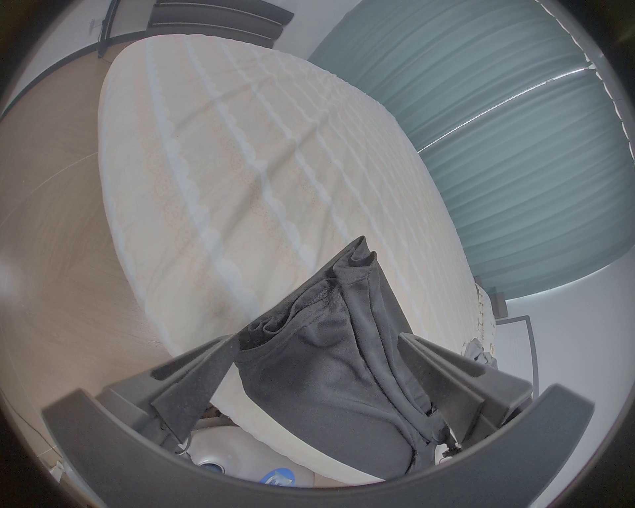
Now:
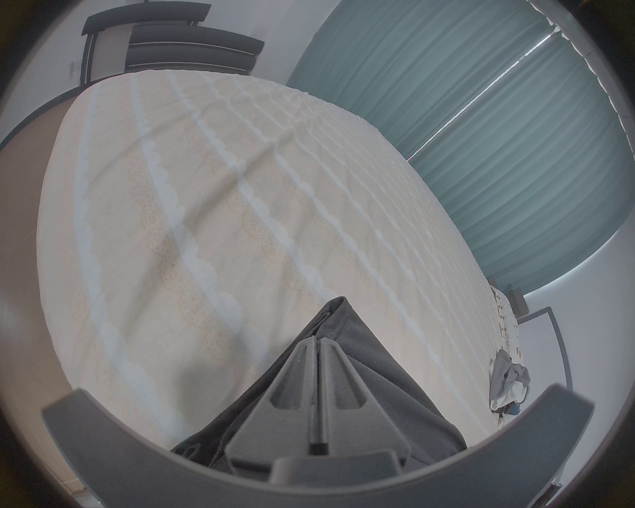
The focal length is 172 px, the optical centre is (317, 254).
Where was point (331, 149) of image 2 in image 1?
[355, 134]
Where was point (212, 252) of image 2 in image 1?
[282, 195]
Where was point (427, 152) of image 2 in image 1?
[438, 148]
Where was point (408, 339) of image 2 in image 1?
[399, 288]
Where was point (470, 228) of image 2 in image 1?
[465, 227]
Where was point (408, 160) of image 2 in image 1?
[418, 152]
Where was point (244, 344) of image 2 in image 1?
[301, 255]
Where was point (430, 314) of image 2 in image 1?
[416, 278]
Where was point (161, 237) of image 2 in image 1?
[249, 178]
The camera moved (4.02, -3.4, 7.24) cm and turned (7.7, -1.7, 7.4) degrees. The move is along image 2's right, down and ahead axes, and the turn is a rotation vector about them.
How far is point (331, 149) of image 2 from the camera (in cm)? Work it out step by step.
Same point in image 1: (355, 134)
Lens distortion: too large to triangulate
Depth by eye: about 32.2 cm
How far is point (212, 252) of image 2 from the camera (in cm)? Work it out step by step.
Same point in image 1: (282, 195)
Lens distortion: too large to triangulate
Depth by eye: about 11.9 cm
